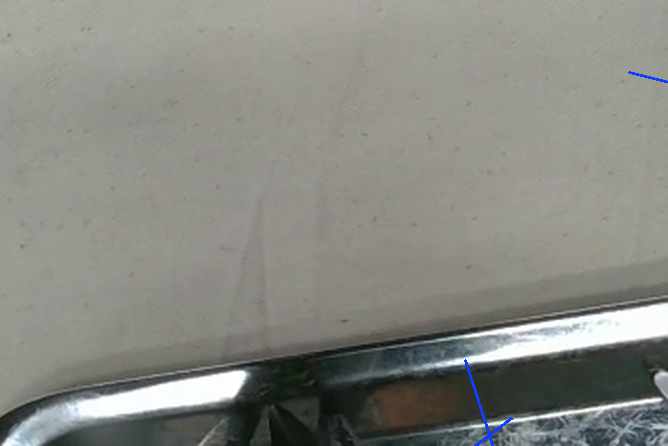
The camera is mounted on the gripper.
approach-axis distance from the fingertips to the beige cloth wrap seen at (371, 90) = 4.0 cm
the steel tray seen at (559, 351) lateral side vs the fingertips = right
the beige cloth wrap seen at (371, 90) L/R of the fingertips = right
